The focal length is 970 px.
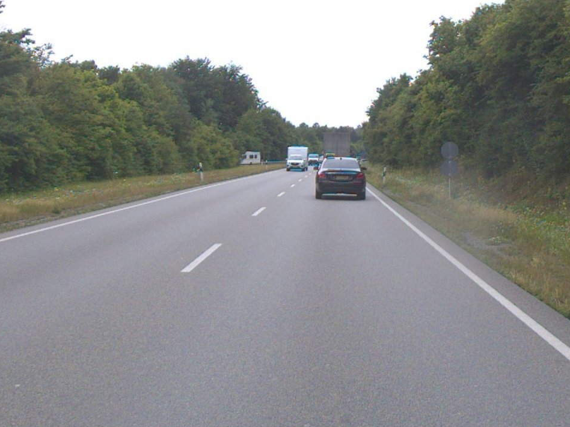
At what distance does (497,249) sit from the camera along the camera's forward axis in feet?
51.1

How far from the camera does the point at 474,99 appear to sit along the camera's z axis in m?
43.9

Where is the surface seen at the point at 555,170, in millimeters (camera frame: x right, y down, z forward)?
(8478, -1269, 29986)

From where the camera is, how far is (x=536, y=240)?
57.9 ft

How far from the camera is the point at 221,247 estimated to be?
16368 millimetres

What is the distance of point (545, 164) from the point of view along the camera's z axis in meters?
32.8

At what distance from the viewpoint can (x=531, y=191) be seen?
110ft

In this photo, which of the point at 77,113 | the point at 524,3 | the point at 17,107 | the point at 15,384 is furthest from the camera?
the point at 77,113

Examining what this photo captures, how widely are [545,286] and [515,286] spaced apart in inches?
13.5

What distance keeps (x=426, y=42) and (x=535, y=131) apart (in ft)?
142

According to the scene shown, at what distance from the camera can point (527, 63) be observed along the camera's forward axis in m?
32.5

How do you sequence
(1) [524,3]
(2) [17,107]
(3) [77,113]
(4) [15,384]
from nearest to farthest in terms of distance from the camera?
1. (4) [15,384]
2. (1) [524,3]
3. (2) [17,107]
4. (3) [77,113]

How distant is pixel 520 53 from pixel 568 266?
1980 cm

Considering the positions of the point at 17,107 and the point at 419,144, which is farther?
the point at 419,144

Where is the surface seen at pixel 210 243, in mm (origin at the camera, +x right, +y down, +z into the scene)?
(-1296, 493, 17074)

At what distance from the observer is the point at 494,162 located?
4198 cm

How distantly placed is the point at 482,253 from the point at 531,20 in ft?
61.7

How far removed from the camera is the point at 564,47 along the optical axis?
2658 centimetres

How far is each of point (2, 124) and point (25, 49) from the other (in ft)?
36.3

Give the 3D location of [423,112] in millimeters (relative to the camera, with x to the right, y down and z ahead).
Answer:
(10148, -7035, 70253)

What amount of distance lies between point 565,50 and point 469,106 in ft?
67.1
